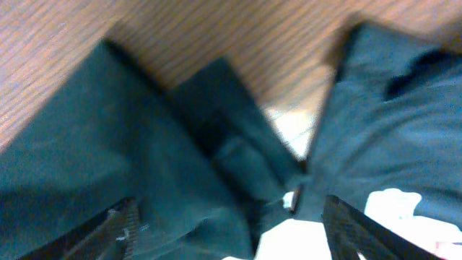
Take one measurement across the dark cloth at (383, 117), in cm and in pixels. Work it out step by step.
Actual size ≈ 9.5 cm
Opposite edges: (380, 189), (388, 29)
Size in pixels = √((388 - 380)² + (189 - 29)²) = 160 px
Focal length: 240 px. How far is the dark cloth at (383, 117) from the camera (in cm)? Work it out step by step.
Depth = focal length × actual size / size in pixels = 240 × 9.5 / 160 = 14.2 cm
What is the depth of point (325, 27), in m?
0.126
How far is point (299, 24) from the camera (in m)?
0.126
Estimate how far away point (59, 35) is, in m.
0.130
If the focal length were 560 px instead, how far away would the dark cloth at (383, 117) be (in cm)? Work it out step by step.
Depth = focal length × actual size / size in pixels = 560 × 9.5 / 160 = 33.2 cm
